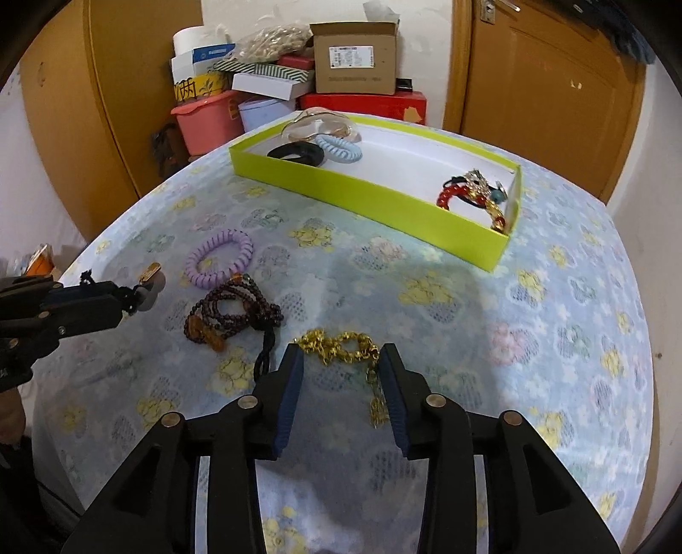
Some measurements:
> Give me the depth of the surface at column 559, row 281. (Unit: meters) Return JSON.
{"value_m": 0.152}
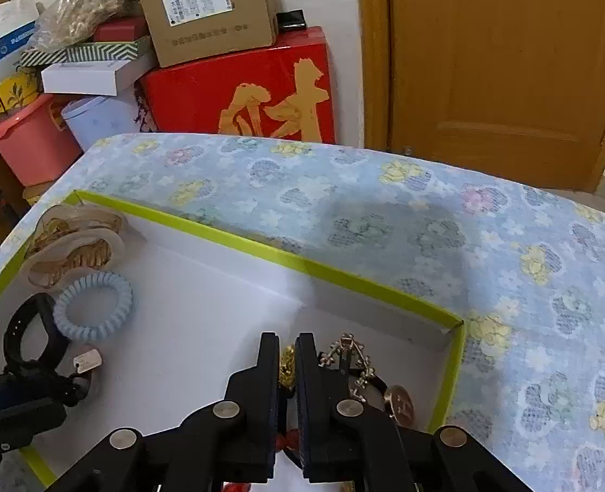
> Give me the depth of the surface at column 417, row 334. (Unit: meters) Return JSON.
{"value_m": 0.137}
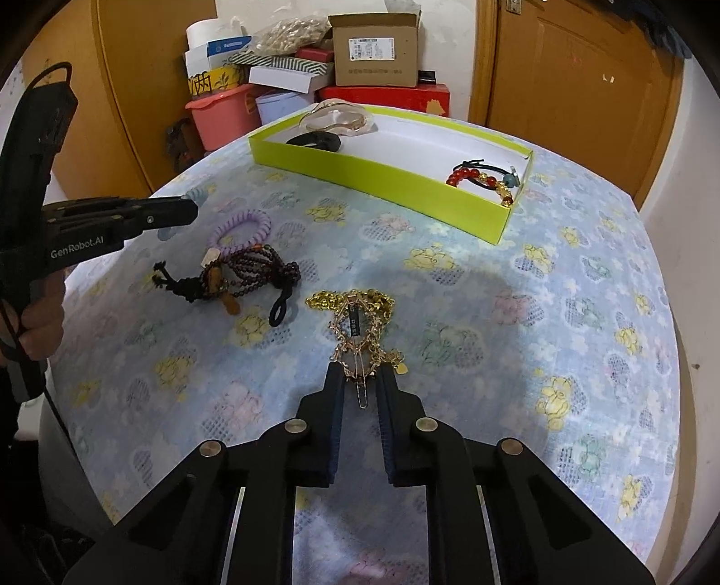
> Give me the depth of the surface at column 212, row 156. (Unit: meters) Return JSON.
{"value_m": 0.325}
